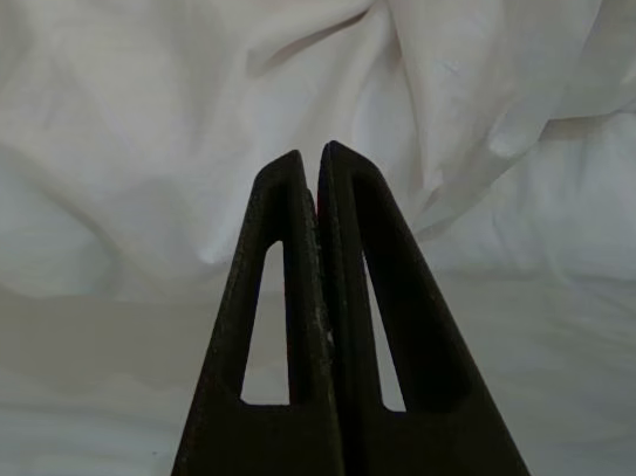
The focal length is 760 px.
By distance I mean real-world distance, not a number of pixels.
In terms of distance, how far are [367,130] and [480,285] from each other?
0.505 ft

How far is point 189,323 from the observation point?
0.444m

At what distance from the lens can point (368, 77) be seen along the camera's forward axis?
0.303m

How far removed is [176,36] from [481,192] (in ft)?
0.578

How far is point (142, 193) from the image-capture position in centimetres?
27.0

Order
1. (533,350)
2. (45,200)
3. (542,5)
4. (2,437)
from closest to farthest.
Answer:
1. (45,200)
2. (542,5)
3. (533,350)
4. (2,437)

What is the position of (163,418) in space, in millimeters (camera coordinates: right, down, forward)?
(-105, 121, 511)

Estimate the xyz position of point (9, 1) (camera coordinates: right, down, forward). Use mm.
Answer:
(-123, -94, 291)

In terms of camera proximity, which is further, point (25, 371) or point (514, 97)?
point (25, 371)

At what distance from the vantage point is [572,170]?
1.350ft

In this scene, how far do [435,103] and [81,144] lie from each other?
133 mm

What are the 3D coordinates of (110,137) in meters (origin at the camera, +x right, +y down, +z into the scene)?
(-0.075, -0.036, 0.271)

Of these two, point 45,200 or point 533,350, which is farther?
point 533,350

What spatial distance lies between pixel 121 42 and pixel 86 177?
0.058m

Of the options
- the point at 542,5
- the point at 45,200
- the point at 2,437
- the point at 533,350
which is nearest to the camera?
the point at 45,200

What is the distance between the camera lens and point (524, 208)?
0.405m

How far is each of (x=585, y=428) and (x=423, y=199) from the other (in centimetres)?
25.0

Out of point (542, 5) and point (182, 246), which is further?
point (542, 5)

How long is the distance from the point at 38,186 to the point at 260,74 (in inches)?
3.67

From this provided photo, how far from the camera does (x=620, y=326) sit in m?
0.423

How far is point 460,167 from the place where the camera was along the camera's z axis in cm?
31.9

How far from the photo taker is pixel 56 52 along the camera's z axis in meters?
0.280

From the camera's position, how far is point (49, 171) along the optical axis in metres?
0.269
